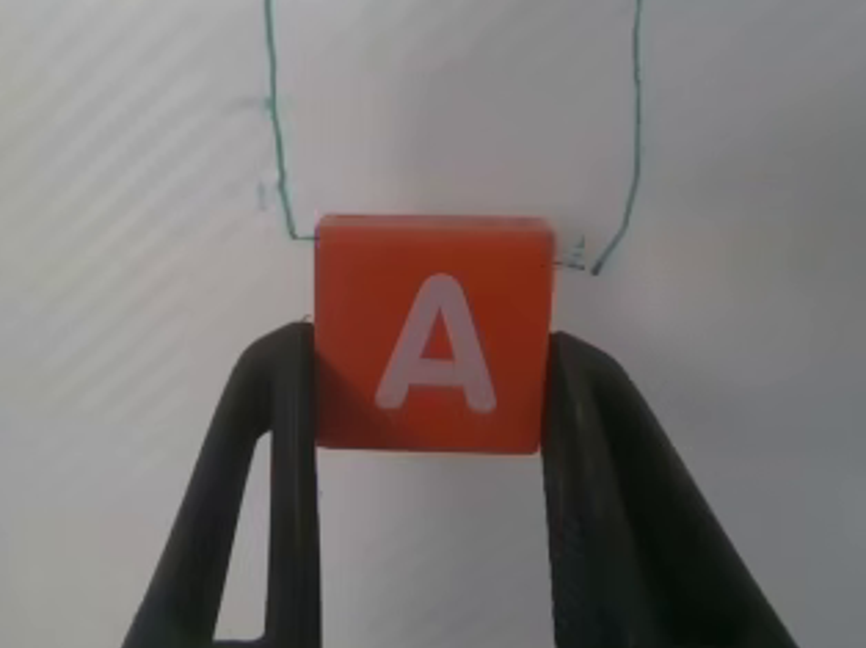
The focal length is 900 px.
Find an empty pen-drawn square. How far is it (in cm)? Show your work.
Pixel: (445, 86)
Opposite edges: (269, 97), (636, 101)
Size in pixels = sqrt((636 - 269)^2 + (101 - 97)^2) = 367 px
Physical size ≈ 5.8 cm
Depth = focal length * physical size / size in pixels = 900 * 5.8 / 367 = 14.2 cm
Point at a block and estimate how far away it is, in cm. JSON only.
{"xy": [431, 332], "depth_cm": 11.3}
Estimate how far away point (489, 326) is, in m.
0.112
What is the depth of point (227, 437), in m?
0.105
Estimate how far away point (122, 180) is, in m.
0.151
